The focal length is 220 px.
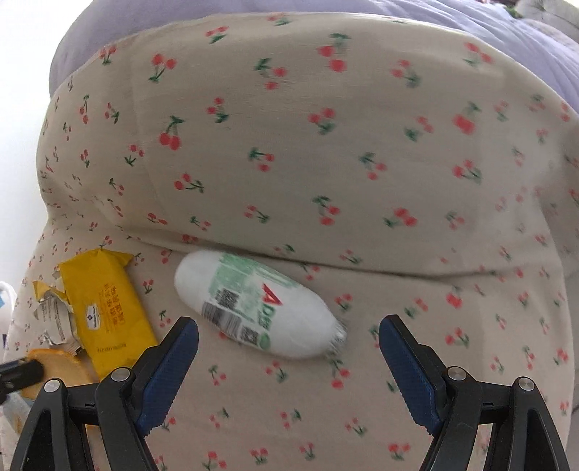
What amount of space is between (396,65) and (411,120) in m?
0.029

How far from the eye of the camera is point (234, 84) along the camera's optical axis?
9.7 cm

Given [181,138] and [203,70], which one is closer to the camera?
[203,70]

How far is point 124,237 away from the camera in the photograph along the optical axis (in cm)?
20.5

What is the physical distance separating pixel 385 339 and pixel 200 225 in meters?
0.141

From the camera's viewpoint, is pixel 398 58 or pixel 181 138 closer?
pixel 398 58

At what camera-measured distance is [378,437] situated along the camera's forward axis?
4.44 inches

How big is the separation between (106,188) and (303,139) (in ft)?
0.555

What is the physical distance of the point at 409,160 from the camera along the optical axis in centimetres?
11.1

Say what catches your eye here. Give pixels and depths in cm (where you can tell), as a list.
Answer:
- purple blanket (507, 32)
- green label (253, 304): 14.6 cm

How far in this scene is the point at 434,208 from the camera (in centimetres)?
12.7

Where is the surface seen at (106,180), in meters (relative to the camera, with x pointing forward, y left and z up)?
(0.150, 0.153, 0.053)

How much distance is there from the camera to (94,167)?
0.464 ft

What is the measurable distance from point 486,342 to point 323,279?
141 millimetres

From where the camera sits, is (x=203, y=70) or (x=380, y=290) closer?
(x=203, y=70)

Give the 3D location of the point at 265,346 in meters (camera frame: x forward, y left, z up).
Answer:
(0.140, 0.017, -0.063)

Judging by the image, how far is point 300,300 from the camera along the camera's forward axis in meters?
0.142

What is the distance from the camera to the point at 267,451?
115 mm
